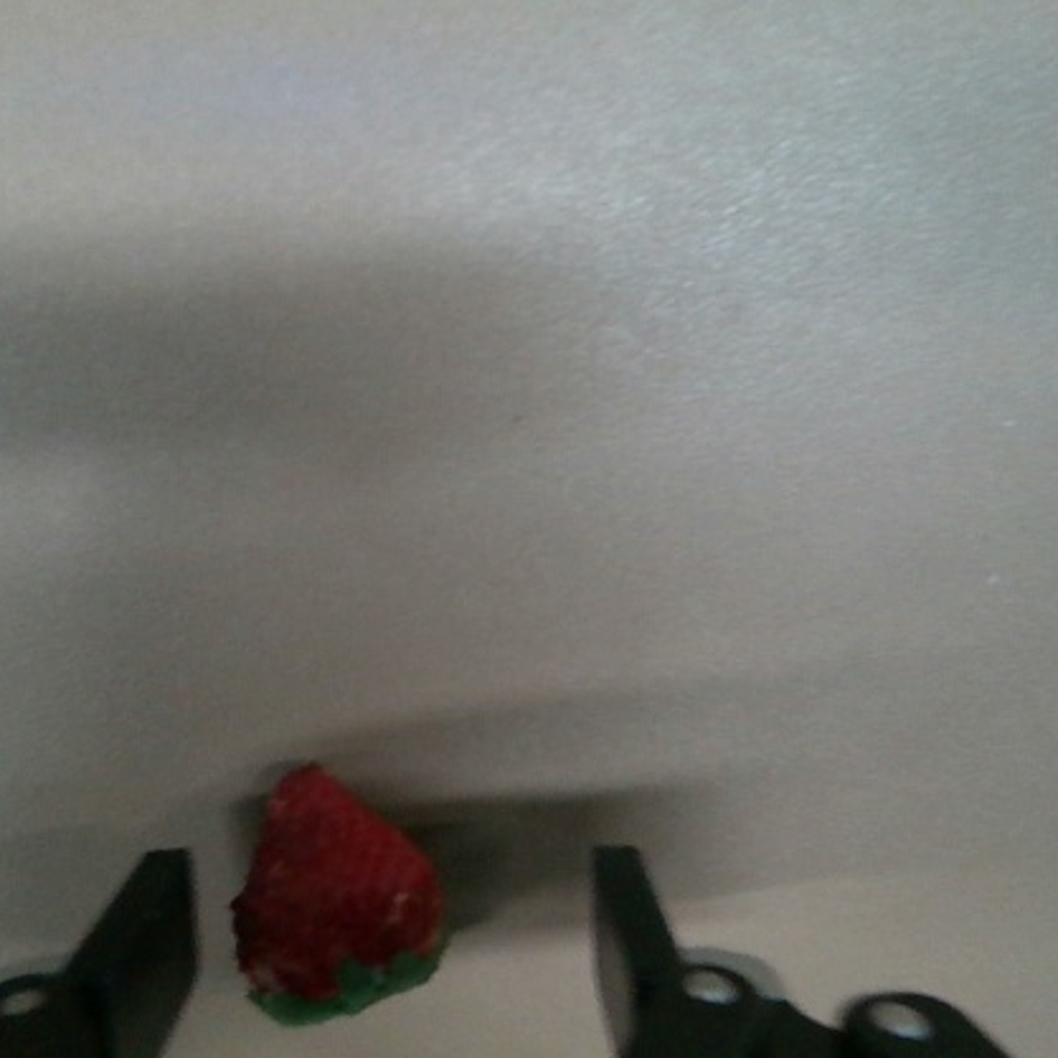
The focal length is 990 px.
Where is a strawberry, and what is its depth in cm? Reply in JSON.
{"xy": [336, 914], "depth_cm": 14.1}
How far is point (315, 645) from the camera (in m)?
0.157
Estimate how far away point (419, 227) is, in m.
0.142
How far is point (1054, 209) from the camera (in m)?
0.142
